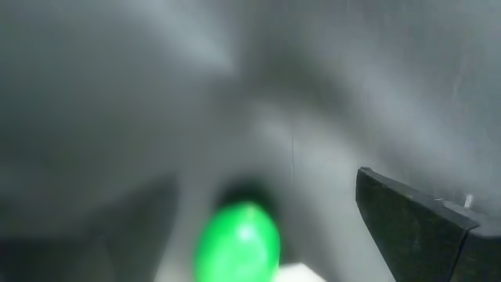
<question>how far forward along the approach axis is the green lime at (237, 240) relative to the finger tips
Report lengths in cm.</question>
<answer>5.2 cm</answer>
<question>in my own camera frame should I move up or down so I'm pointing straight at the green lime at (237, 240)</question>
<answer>Down</answer>
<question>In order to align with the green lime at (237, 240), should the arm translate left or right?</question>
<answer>Left</answer>
